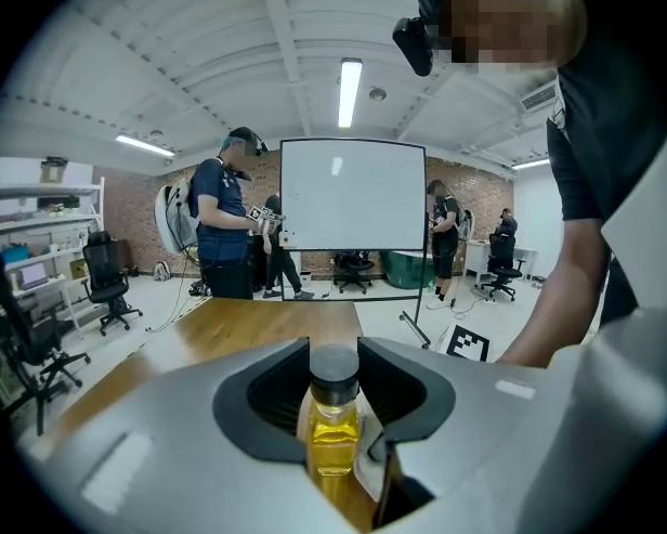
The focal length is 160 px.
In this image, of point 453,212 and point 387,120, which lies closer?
point 453,212

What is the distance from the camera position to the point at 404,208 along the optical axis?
4.092ft

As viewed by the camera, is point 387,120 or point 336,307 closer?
point 336,307

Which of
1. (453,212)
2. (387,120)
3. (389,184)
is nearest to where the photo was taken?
(389,184)

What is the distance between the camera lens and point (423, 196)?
123.1 centimetres

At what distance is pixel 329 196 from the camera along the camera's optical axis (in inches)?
47.95

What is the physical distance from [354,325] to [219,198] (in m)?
0.928

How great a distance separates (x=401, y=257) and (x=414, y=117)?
2.335 metres

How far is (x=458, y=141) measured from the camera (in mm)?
2317

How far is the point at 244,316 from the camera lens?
497 mm

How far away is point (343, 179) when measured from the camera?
3.926ft

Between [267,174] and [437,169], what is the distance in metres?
3.401

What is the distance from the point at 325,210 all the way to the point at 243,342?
1.085m

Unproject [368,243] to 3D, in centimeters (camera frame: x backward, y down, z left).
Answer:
(-127.4, -18.9, -28.0)

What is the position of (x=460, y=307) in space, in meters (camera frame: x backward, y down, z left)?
(-1.890, 0.565, -1.744)

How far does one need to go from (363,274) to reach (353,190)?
1.995 m

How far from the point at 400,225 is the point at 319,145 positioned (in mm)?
932

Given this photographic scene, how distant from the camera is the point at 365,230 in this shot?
1259mm

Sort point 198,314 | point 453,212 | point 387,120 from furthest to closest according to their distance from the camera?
1. point 387,120
2. point 453,212
3. point 198,314

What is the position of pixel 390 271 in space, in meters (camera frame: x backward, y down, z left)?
(-2.767, 0.079, -0.992)

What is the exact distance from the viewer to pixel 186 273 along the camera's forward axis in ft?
9.632

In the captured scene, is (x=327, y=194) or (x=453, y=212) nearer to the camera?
(x=327, y=194)

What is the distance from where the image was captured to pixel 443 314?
5.797ft
